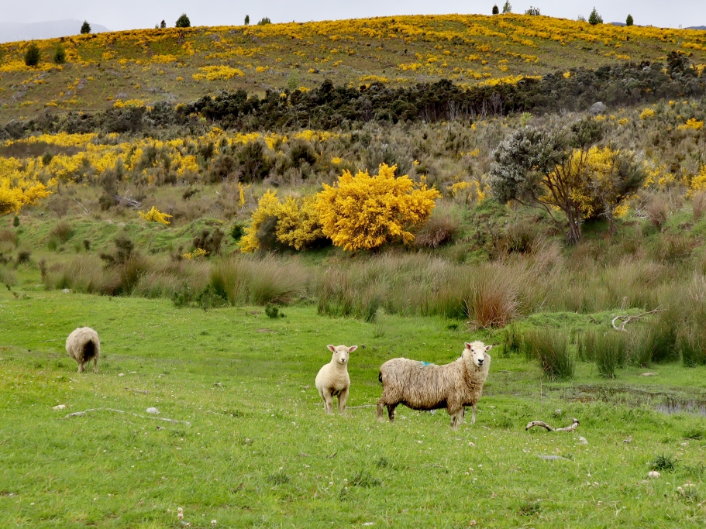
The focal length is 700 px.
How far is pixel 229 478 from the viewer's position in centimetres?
659

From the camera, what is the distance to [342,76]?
199 feet

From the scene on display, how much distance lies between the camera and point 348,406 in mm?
11694

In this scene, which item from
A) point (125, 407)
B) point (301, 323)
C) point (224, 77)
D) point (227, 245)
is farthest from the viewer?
point (224, 77)

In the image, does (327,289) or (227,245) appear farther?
(227,245)

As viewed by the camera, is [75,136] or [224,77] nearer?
[75,136]

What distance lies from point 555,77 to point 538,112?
972 centimetres

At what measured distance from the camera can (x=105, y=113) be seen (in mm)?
50827

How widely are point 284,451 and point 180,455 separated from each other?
1101 mm

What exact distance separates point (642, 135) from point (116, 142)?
29.2 meters

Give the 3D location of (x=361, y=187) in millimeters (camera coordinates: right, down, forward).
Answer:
(266, -2630, 23416)

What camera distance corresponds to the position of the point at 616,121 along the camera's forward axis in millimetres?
35157

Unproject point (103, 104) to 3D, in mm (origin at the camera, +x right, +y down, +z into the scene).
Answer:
(-20694, -13283, 55652)

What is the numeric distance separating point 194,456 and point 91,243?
70.0 feet

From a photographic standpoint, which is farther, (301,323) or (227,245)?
(227,245)

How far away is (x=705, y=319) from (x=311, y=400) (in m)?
8.50

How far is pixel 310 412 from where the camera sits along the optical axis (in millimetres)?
10357

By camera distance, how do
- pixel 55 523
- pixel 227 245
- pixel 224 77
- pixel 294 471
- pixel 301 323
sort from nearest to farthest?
pixel 55 523 < pixel 294 471 < pixel 301 323 < pixel 227 245 < pixel 224 77

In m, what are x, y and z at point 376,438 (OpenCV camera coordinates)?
(0.26, 2.05, 8.43)

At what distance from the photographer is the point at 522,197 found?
933 inches

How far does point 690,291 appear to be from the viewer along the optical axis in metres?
16.1

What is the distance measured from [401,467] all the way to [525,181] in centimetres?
1715

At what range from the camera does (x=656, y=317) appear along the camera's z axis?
15.1m
